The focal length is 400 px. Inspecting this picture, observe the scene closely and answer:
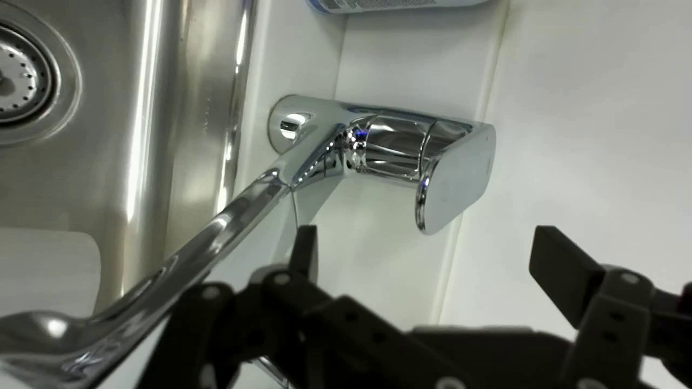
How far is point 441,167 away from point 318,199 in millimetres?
84

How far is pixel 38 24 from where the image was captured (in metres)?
0.330

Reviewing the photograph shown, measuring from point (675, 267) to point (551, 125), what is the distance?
0.121 metres

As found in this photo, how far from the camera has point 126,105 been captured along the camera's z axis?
0.370 m

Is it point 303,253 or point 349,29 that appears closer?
point 303,253

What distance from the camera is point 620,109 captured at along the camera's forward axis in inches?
10.54

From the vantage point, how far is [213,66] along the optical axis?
349 mm

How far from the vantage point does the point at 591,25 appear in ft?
0.908

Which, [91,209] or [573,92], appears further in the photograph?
[91,209]

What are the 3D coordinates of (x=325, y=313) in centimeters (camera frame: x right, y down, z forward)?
(-0.6, 2.7, 9.2)

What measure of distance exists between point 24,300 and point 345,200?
0.262 metres

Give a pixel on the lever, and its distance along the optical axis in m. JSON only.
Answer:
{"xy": [457, 181], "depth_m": 0.215}

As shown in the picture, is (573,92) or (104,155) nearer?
(573,92)

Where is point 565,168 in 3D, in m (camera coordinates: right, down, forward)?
(0.156, -0.020, 0.288)

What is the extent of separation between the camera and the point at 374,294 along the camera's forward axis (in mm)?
377

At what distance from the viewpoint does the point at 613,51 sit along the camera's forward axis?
0.270 m

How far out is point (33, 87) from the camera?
0.337 metres

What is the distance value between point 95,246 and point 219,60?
0.624 ft
